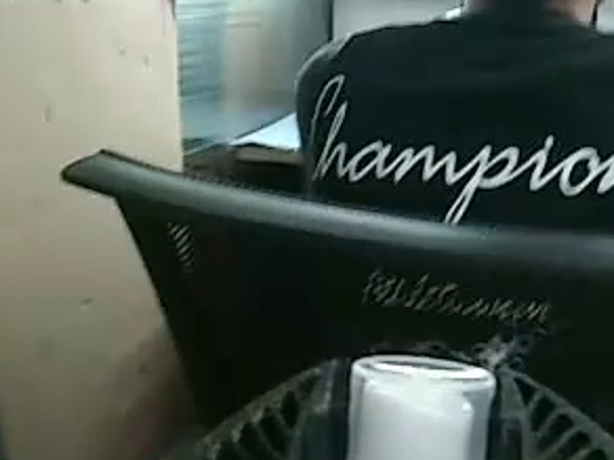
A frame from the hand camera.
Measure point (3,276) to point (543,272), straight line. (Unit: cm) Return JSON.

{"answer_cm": 81.7}

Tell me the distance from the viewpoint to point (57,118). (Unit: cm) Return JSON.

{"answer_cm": 117.8}

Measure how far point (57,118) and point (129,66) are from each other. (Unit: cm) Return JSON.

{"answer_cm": 16.1}

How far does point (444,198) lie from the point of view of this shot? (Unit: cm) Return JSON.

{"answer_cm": 74.6}

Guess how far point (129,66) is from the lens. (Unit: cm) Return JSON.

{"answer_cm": 130.2}

